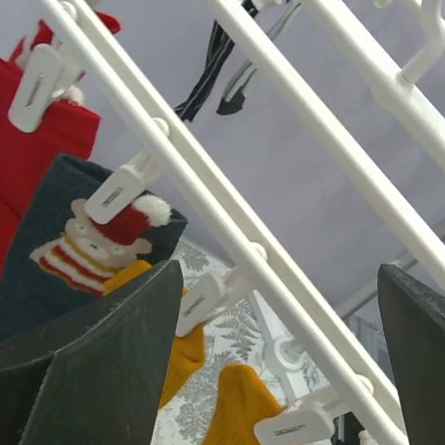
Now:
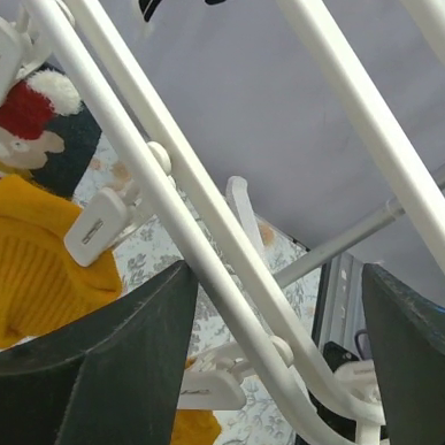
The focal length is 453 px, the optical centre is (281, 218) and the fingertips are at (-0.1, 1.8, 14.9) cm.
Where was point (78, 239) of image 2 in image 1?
[182, 312]
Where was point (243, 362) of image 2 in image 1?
[334, 400]
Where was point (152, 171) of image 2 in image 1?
[256, 261]
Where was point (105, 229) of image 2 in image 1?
[203, 305]
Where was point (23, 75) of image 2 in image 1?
[131, 202]
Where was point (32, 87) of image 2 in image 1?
[136, 208]
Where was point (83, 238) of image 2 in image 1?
[185, 312]
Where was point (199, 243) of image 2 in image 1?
[295, 308]
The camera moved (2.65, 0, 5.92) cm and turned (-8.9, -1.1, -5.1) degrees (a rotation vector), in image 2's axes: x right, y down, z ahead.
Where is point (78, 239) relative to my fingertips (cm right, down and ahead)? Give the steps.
Match in image 1: (182, 312)
Lens distortion: small
Without the rotation = (182, 312) rotated by (8.9, 1.1, 5.1) degrees = (188, 232)
Parallax in x = 188 - 78 = 110 px
Pixels from centre = 188 - 281 = -93 px
Depth = (focal length * move right - pixels from centre * move ahead) / parallax = (453 * 2.65 - (-93) * 5.92) / 110 = (1200.45 - (-550.56)) / 110 = 1751.01 / 110 = 15.9 cm
Right of the camera = (x - centre x) * depth / focal length = (78 - 281) * 15.9 / 453 = -7.1 cm
Down from the camera = (y - centre y) * depth / focal length = (239 - 218) * 15.9 / 453 = 0.7 cm
From the fingertips = (right, down, depth) - fingertips = (-7.1, 0.7, 15.9) - (-0.1, 1.8, 14.9) = (-7.0, -1.1, 1.0) cm
Is that point where the fingertips would close? no
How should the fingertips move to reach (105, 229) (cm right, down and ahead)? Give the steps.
Match in image 1: (203, 305)
Lens distortion: small
Without the rotation = (203, 305) rotated by (8.9, 1.1, 5.1) degrees = (209, 227)
Parallax in x = 209 - 105 = 104 px
Pixels from centre = 209 - 281 = -72 px
Depth = (focal length * move right - pixels from centre * move ahead) / parallax = (453 * 2.65 - (-72) * 5.92) / 104 = (1200.45 - (-426.24)) / 104 = 1626.69 / 104 = 15.6 cm
Right of the camera = (x - centre x) * depth / focal length = (105 - 281) * 15.6 / 453 = -6.1 cm
Down from the camera = (y - centre y) * depth / focal length = (229 - 218) * 15.6 / 453 = 0.4 cm
From the fingertips = (right, down, depth) - fingertips = (-6.1, 0.4, 15.6) - (-0.1, 1.8, 14.9) = (-6.0, -1.4, 0.7) cm
Is that point where the fingertips would close? no
